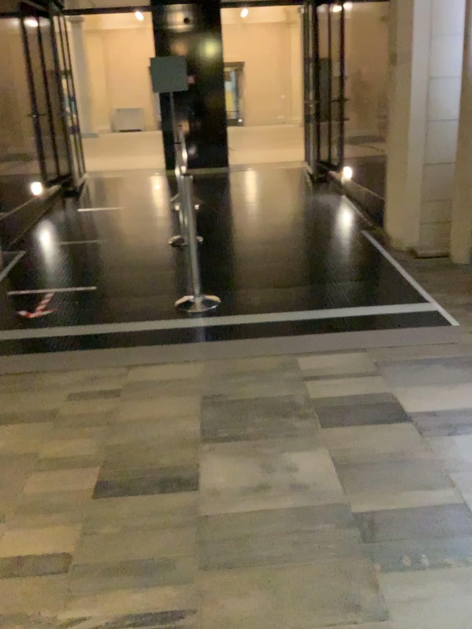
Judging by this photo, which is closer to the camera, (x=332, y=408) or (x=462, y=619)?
(x=462, y=619)

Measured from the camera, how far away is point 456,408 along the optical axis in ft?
10.0

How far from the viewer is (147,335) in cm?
421

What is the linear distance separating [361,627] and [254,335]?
2.44 metres

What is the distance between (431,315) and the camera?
4238mm

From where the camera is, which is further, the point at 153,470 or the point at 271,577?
the point at 153,470

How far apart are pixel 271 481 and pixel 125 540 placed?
65 centimetres

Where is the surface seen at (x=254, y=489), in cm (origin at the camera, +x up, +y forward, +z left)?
(-73, 253, -8)

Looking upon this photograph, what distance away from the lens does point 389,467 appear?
262 cm

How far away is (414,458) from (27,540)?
163 cm

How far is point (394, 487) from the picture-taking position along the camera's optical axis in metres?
2.49

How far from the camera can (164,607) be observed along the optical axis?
6.47 feet

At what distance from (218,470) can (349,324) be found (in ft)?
6.06

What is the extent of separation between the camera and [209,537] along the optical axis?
227 centimetres

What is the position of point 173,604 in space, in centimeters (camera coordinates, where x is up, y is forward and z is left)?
(-94, 198, 20)

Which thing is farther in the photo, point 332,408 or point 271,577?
point 332,408

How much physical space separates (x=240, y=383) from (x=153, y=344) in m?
0.86

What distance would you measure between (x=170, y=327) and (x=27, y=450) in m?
1.59

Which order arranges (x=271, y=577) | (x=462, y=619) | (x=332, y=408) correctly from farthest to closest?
(x=332, y=408)
(x=271, y=577)
(x=462, y=619)

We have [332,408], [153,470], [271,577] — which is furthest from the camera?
[332,408]

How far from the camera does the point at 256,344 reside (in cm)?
400

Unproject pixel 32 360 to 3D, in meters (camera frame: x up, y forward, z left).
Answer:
(-0.30, 3.95, 1.32)

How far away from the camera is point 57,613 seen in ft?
6.48
